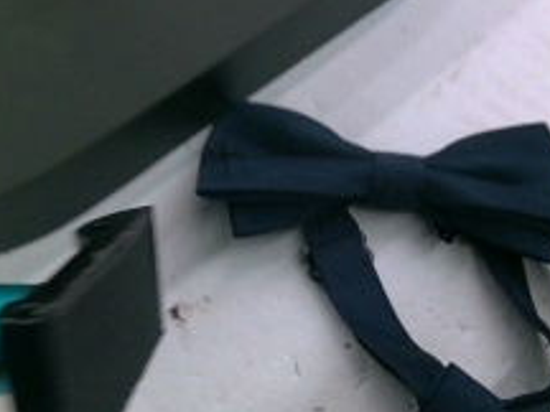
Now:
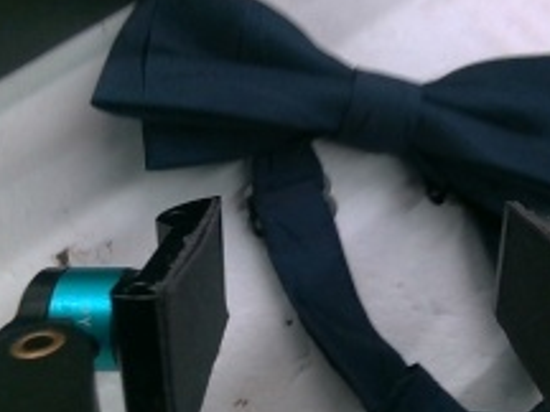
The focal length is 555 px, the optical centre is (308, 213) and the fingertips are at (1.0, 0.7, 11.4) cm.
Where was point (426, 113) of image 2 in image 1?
[430, 176]
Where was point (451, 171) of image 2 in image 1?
[456, 218]
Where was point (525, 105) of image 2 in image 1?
[505, 163]
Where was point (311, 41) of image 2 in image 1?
[339, 137]
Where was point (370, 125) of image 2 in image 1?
[390, 189]
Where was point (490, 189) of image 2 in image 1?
[488, 227]
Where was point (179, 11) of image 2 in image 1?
[243, 126]
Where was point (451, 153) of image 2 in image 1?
[454, 203]
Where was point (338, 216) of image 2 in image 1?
[375, 261]
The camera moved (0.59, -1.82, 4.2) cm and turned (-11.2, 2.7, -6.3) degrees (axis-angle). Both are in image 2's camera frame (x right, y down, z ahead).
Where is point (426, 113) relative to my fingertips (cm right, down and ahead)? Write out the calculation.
In image 1: (430, 176)
Lens distortion: small
With the camera's turn undone = (430, 176) rotated by (11.2, -2.7, 6.3) degrees = (416, 78)
Shift in y = 78 − 113 = -35 px
Pixels from centre = 78 − 213 = -135 px
Depth = (focal length × move down − pixels from centre × move ahead) ÷ shift = (555 × (-1.82) − (-135) × 4.2) ÷ (-35) = (-1010.1 − (-567)) ÷ (-35) = -443.1 ÷ (-35) = 12.7 cm
Right of the camera = (x − centre x) × depth ÷ focal length = (426 − 308) × 12.7 ÷ 555 = 2.7 cm
Down from the camera = (y − centre y) × depth ÷ focal length = (113 − 213) × 12.7 ÷ 555 = -2.3 cm
Offset = (right, down, depth) − fingertips = (2.7, -2.3, 12.7) − (1.0, 0.7, 11.4) = (1.7, -3.0, 1.3) cm
Between the fingers? no
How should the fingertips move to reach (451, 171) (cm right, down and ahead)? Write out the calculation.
In image 1: (456, 218)
Lens distortion: small
With the camera's turn undone = (456, 218) rotated by (11.2, -2.7, 6.3) degrees = (435, 124)
Shift in y = 124 − 171 = -47 px
Pixels from centre = 124 − 213 = -89 px
Depth = (focal length × move down − pixels from centre × move ahead) ÷ shift = (555 × (-1.82) − (-89) × 4.2) ÷ (-47) = (-1010.1 − (-373.8)) ÷ (-47) = -636.3 ÷ (-47) = 13.5 cm
Right of the camera = (x − centre x) × depth ÷ focal length = (451 − 308) × 13.5 ÷ 555 = 3.5 cm
Down from the camera = (y − centre y) × depth ÷ focal length = (171 − 213) × 13.5 ÷ 555 = -1.0 cm
Offset = (right, down, depth) − fingertips = (3.5, -1.0, 13.5) − (1.0, 0.7, 11.4) = (2.5, -1.7, 2.1) cm
Between the fingers? no
